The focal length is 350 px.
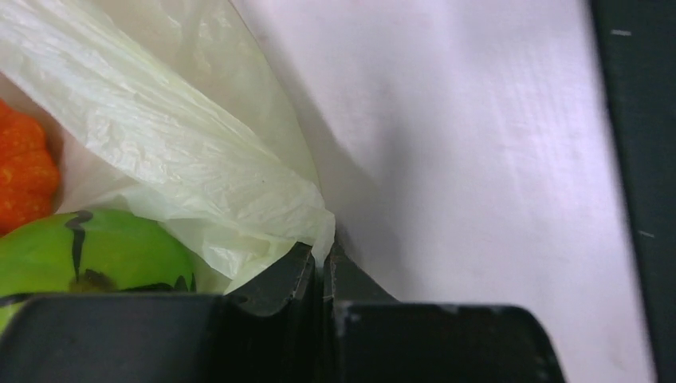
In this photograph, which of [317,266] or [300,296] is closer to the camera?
[300,296]

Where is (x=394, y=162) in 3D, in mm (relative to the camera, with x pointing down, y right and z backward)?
(-13, 23, -136)

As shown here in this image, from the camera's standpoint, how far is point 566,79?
113 millimetres

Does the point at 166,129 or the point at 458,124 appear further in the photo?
the point at 166,129

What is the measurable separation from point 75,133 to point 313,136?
4.60 inches

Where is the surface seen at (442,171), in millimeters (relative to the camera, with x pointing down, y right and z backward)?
(-9, 41, -132)

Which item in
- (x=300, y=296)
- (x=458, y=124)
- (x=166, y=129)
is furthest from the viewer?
(x=166, y=129)

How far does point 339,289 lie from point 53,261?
0.382ft

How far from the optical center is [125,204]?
164 millimetres

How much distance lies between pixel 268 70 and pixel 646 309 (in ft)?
0.552

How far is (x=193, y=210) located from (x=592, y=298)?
16.5 centimetres

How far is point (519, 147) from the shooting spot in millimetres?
122

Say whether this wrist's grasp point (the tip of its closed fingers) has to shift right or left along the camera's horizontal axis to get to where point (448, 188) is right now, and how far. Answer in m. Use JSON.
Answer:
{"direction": "right", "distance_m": 0.048}

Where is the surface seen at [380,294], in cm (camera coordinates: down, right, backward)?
(2.3, 1.0, -7.9)

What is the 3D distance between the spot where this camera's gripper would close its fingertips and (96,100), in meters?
0.120

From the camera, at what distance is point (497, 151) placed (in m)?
0.124

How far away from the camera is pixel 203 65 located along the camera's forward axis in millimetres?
145

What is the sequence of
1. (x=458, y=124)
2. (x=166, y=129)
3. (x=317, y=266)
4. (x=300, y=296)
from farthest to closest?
(x=166, y=129) > (x=458, y=124) > (x=317, y=266) > (x=300, y=296)

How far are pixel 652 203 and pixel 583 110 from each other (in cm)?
3.9

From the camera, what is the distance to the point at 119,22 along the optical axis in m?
0.147

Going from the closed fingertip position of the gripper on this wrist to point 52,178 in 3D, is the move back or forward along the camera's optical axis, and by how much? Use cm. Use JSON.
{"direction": "forward", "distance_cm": 2.4}

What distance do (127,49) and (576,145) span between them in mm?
182

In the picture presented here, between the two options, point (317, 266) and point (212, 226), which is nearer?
point (317, 266)

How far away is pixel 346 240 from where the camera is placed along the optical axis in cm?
15.1

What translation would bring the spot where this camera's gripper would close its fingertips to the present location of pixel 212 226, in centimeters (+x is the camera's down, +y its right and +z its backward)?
(-0.3, -5.0, -0.5)

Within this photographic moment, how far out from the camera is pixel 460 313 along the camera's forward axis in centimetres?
3.3

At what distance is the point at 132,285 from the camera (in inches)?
5.17
